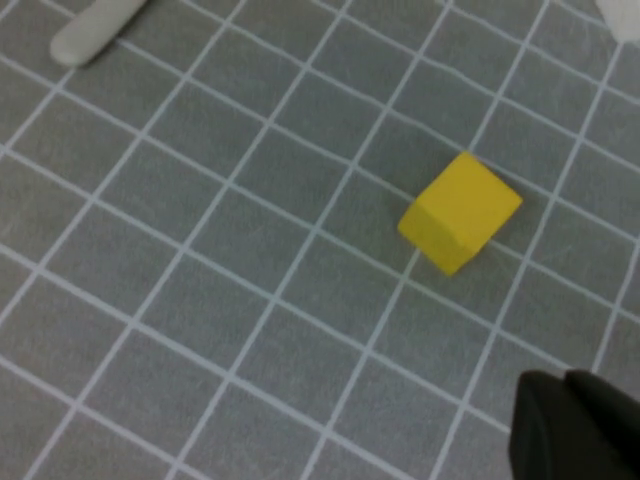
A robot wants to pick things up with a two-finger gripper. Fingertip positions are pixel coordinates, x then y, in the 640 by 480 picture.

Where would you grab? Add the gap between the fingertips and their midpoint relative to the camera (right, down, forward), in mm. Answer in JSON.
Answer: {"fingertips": [[404, 184], [495, 265]], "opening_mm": 58, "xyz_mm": [64, -15, 289]}

